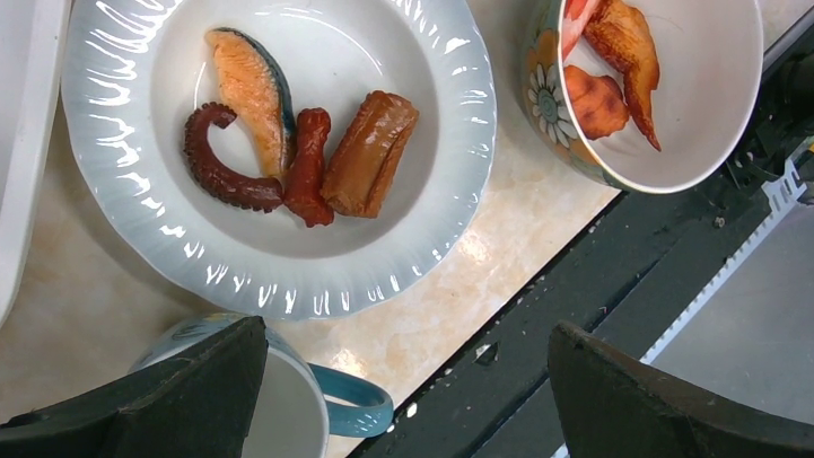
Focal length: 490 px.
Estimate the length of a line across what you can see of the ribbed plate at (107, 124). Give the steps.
True size ≈ 20.4 cm
Opposite edges: (76, 160), (491, 160)
Apparent size = 491 − 76 = 415 px
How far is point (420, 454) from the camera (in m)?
0.333
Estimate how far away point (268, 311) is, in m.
0.249
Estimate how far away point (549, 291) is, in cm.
35.3
